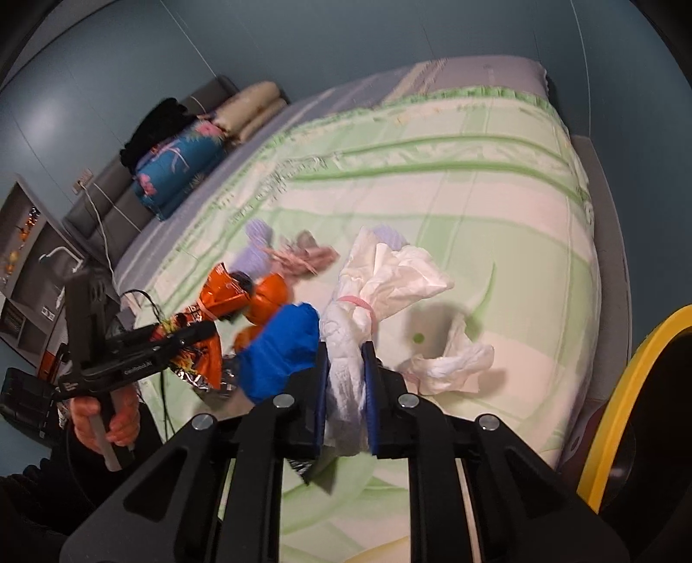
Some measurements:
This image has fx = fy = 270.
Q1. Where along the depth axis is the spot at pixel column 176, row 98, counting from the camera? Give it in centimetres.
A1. The depth is 156 centimetres.

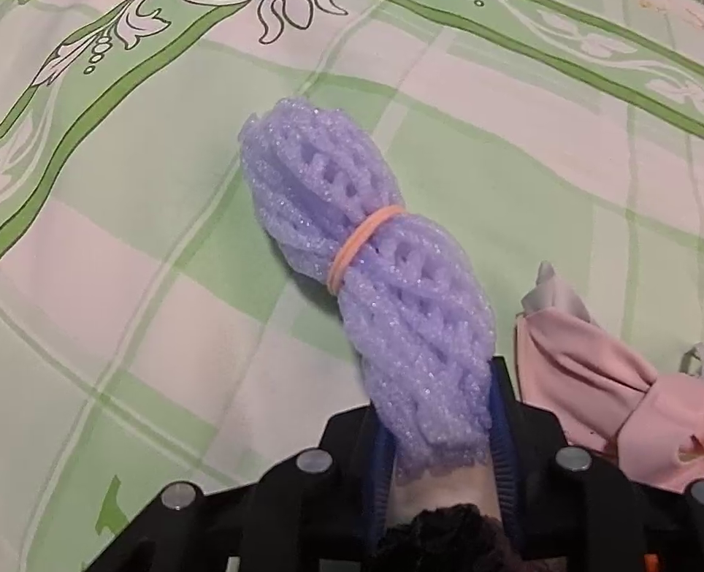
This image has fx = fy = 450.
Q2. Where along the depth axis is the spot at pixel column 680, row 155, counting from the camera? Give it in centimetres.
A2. The depth is 20 centimetres.

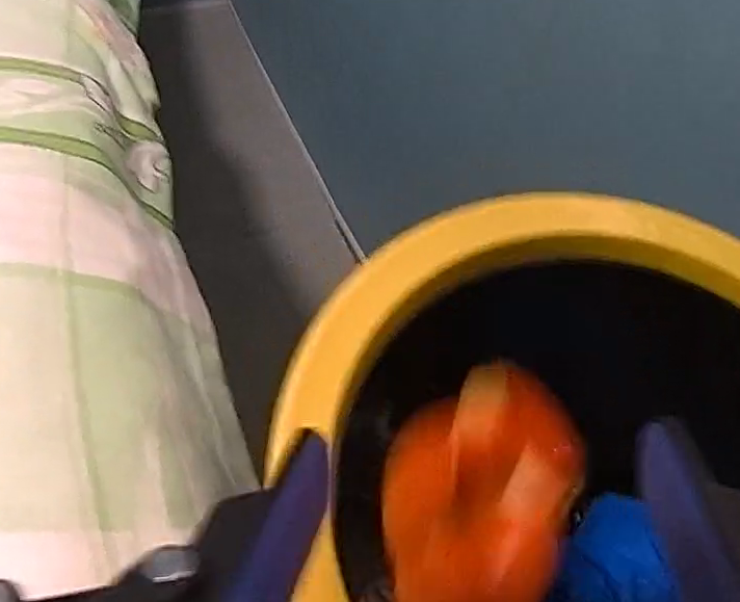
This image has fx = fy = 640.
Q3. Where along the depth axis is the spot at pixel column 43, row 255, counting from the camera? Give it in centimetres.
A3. The depth is 26 centimetres.

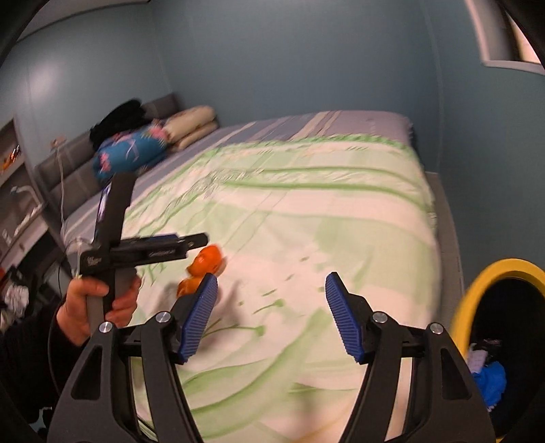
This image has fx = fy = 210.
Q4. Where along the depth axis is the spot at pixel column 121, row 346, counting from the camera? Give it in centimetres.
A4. The depth is 6 centimetres.

